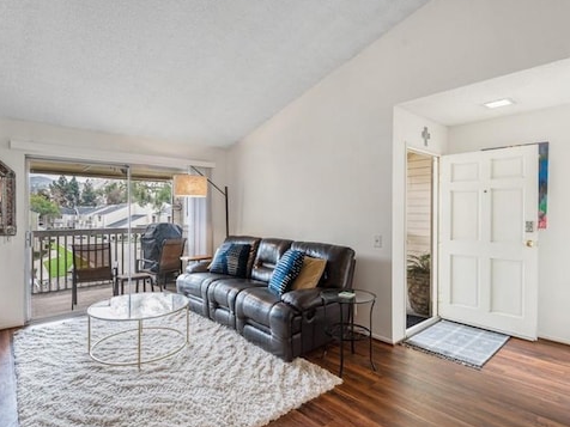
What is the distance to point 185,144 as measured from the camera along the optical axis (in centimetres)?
481

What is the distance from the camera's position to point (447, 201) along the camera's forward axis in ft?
13.1

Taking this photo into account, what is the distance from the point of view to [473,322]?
3.80 meters

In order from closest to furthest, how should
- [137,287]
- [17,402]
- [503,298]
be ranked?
[17,402], [503,298], [137,287]

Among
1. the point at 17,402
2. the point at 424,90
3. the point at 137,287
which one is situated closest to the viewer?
the point at 17,402

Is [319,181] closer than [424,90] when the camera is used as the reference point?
No

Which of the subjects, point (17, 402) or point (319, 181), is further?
point (319, 181)

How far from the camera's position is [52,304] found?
4.08 m

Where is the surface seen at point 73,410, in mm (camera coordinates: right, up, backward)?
(-1315, -1226, -1985)

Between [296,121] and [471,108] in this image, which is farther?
[296,121]

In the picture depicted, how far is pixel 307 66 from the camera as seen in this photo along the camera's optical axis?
3583 millimetres

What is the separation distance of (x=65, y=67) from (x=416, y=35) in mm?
3148

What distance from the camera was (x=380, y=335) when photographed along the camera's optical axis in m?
3.37

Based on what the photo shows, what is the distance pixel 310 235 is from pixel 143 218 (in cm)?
236

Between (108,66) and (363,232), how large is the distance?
2904mm

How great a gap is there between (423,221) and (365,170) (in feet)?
4.61

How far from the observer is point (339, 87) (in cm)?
372

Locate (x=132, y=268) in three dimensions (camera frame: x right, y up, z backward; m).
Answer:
(-2.14, -0.77, -4.53)

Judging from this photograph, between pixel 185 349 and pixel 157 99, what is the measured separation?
8.60 feet

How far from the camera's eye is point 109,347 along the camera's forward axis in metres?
2.93

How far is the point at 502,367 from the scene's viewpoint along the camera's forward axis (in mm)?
2860

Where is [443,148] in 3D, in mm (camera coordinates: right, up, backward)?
(1836, 754, -4052)

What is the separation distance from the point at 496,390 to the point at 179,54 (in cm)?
372
